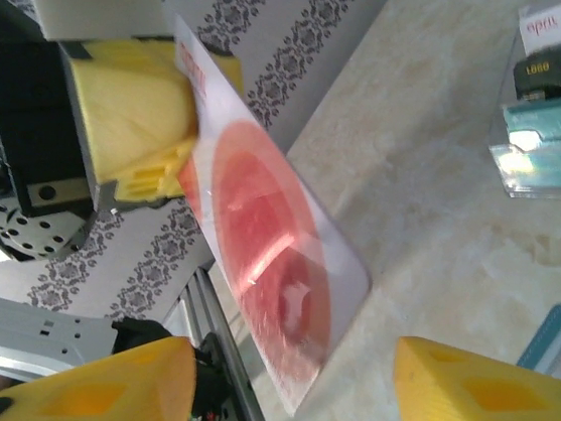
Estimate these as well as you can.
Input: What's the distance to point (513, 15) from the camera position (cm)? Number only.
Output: 40.6
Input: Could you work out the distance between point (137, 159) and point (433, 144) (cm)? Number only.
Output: 35.9
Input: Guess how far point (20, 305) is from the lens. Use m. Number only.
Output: 0.406
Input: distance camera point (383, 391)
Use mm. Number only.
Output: 311
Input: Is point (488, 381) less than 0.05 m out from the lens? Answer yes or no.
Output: no
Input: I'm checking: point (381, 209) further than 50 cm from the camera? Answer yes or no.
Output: no
